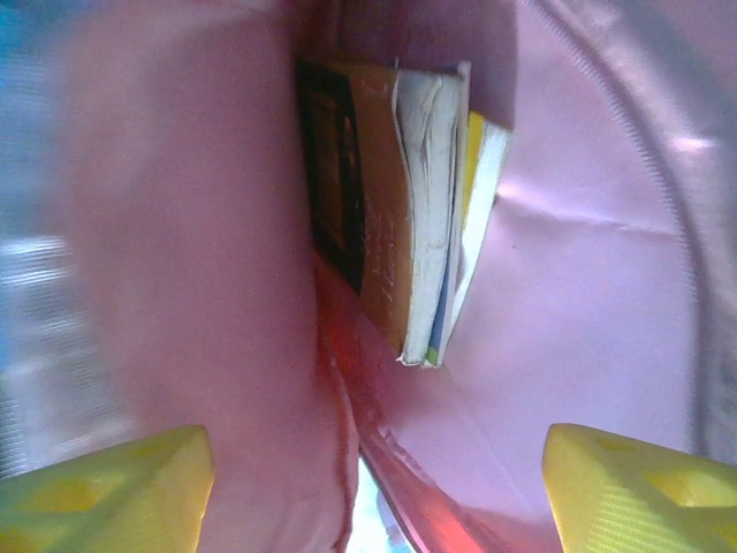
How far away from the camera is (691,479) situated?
7.0 cm

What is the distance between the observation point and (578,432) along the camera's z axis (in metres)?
0.083

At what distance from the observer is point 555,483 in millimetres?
88

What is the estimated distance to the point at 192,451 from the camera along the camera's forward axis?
0.085 m

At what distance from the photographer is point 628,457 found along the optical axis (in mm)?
73

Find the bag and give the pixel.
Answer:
[173,230]

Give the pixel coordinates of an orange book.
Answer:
(380, 196)

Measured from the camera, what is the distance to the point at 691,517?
0.187ft

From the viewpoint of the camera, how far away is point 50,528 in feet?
0.189

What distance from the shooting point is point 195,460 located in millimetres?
85

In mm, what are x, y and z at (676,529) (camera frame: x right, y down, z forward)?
(38, 31, 55)

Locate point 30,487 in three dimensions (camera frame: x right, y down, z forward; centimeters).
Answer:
(-5.1, 3.1, 6.7)
